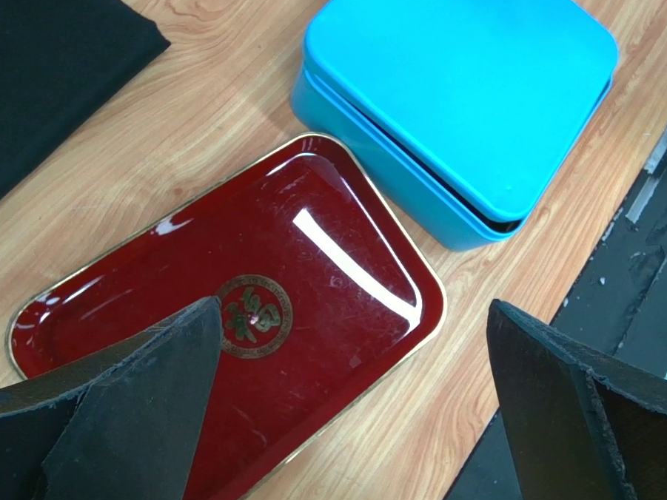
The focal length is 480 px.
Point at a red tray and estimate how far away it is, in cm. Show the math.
Pixel: (288, 244)
Edge pixels: (157, 222), (309, 440)
Apparent span = sqrt((309 - 157)^2 + (440 - 222)^2) = 266 px
True span ≈ 17.4 cm
Depth = focal length * true span / apparent span = 480 * 17.4 / 266 = 31.4 cm
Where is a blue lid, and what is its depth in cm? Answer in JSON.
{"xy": [472, 63], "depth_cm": 31.7}
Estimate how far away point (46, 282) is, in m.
0.29
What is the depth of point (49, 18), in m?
0.30
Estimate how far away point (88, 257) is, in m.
0.30
